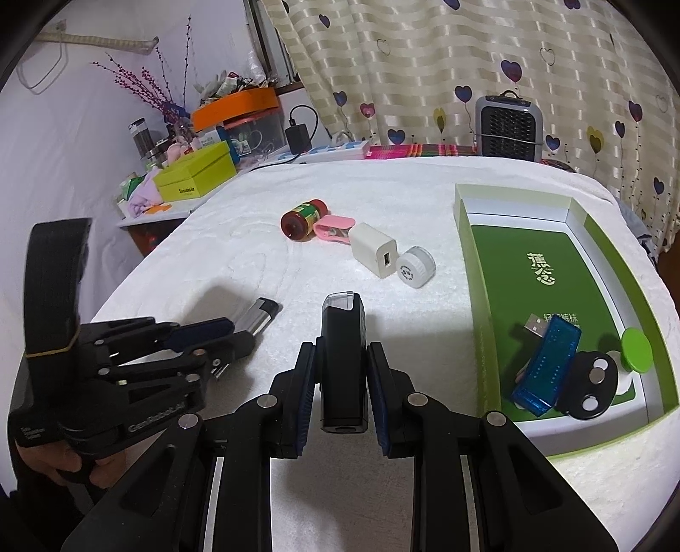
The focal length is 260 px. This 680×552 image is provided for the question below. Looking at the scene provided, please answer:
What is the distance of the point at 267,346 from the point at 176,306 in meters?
0.14

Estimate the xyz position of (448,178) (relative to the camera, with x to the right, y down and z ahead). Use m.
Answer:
(0.149, -0.144, 0.312)

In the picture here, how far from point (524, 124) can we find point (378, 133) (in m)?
0.44

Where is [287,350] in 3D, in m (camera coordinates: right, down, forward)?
(-0.036, 0.046, 0.176)

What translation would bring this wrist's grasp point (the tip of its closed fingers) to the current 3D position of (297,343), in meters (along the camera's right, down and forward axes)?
(-0.030, 0.005, 0.050)

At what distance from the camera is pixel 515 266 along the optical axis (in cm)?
17.9

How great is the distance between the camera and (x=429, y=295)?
184 mm

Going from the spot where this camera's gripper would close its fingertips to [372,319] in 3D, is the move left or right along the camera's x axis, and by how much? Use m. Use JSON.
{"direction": "right", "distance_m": 0.023}

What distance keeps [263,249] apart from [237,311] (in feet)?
0.29

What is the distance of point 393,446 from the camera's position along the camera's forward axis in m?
0.06

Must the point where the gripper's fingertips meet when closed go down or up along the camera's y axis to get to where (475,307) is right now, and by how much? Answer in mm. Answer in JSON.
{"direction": "up", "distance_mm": 22}

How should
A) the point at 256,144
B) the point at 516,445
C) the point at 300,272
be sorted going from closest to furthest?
the point at 516,445 < the point at 300,272 < the point at 256,144

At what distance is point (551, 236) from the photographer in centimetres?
19.4

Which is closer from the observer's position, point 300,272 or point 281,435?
point 281,435

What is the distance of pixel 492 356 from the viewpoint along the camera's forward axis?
0.340ft

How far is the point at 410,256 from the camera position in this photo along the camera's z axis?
182 millimetres

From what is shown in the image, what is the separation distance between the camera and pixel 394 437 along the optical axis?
66 millimetres

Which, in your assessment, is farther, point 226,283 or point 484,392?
point 226,283

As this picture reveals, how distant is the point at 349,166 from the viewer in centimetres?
40.4

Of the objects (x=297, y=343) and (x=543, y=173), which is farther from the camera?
(x=543, y=173)

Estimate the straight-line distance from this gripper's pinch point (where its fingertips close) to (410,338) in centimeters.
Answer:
5.6

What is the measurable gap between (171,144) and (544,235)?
128.2 cm

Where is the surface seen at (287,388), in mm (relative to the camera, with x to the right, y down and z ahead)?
(-18, 36, 85)

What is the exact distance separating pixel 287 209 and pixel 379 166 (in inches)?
6.43

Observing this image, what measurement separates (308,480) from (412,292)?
146 mm

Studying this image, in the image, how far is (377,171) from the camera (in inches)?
14.36

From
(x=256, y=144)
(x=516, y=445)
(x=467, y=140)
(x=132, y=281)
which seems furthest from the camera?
(x=256, y=144)
